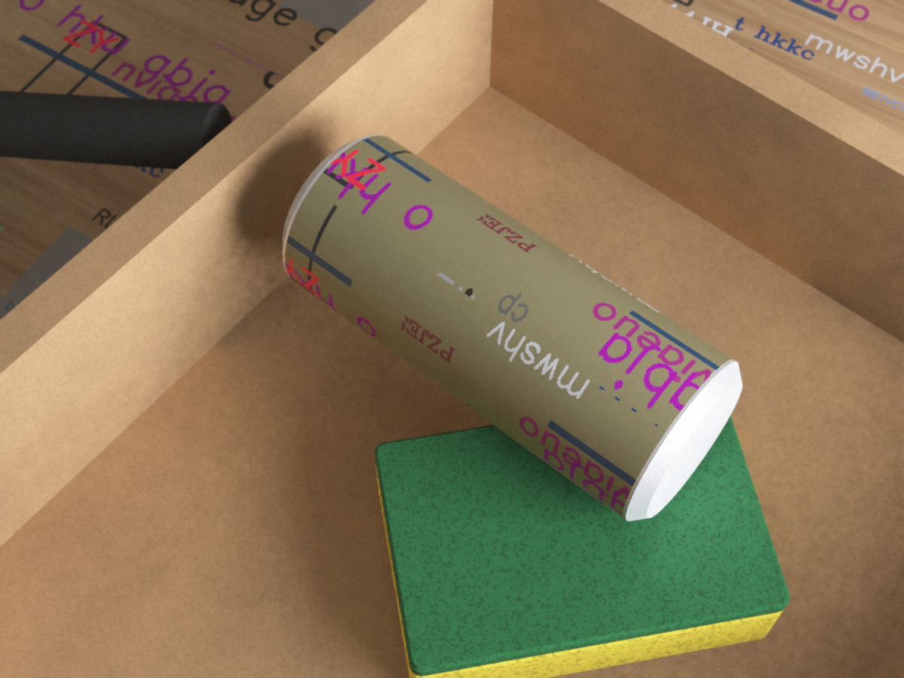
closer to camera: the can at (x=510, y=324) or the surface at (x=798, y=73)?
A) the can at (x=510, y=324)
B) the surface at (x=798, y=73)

A)

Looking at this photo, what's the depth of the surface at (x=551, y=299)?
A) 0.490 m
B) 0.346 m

B)

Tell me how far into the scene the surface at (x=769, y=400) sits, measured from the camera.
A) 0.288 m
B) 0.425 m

B)

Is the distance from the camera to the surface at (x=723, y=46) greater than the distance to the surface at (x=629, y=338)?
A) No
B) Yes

B)

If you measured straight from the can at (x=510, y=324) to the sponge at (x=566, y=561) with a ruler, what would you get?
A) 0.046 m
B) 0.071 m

B)

